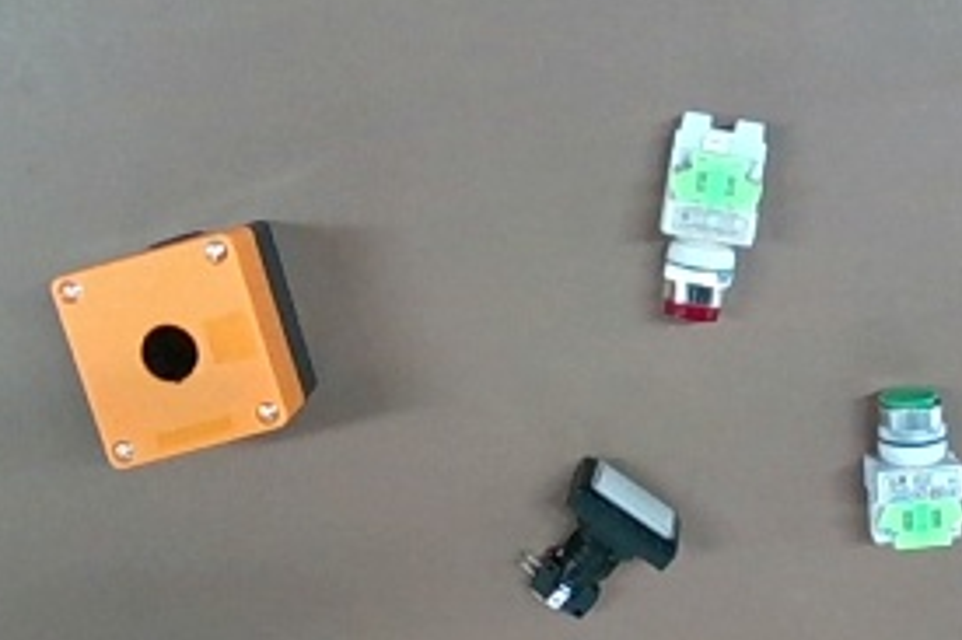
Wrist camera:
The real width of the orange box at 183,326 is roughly 8 centimeters.
